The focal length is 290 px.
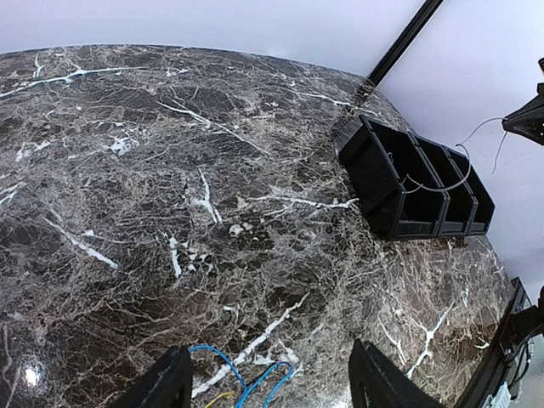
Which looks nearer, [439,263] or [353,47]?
[439,263]

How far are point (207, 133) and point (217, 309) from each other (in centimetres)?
21.8

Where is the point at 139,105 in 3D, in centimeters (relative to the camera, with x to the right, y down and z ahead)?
(-16.1, -12.8, 33.7)

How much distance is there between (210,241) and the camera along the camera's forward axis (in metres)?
0.277

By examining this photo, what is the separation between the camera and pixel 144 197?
0.272 metres

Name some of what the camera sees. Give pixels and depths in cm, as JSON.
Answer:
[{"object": "tray", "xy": [374, 183], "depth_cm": 37.8}]

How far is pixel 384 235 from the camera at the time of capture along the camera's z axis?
365 mm

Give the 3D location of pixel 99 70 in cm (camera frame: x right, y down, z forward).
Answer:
(-24.0, -19.6, 34.4)

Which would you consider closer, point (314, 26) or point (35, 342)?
point (35, 342)

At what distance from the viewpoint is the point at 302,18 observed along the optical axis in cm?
54.8

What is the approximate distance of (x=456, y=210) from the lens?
0.461m

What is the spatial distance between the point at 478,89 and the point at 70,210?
874mm

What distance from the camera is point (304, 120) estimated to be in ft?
1.544

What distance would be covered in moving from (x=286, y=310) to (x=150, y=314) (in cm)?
12.6

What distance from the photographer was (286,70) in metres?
0.558

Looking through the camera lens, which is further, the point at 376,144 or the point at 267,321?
the point at 376,144

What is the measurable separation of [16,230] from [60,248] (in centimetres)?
5.0

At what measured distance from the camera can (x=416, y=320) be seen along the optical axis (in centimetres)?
32.7
